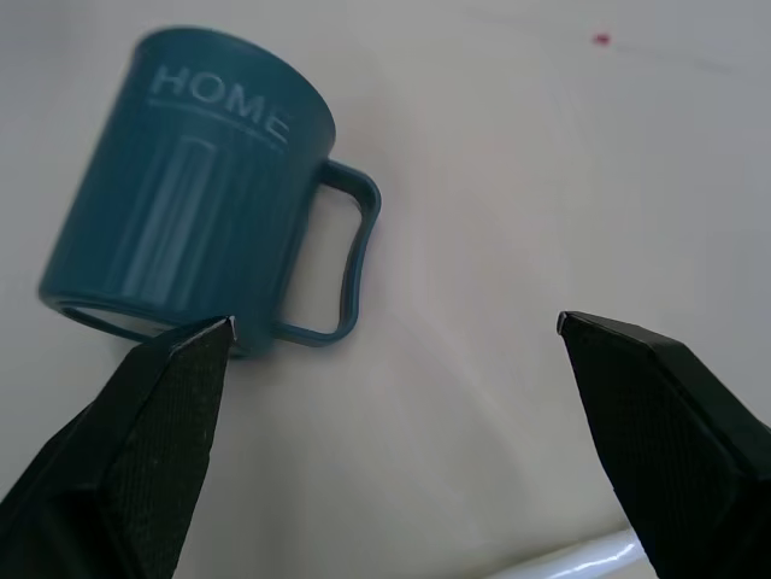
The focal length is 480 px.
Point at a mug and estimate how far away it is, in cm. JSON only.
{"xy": [186, 226], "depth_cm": 11.8}
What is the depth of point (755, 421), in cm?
6.1
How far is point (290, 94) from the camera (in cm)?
13.6
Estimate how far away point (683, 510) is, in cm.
6.4
